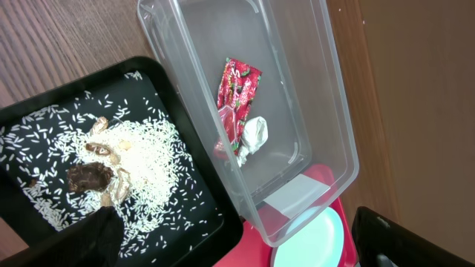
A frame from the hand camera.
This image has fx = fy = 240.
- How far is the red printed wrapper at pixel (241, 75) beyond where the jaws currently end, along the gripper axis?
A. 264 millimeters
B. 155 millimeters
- A
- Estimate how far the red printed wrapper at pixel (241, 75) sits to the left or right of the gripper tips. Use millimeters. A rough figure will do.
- Right: 5 millimeters
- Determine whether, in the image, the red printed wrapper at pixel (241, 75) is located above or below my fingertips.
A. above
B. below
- A
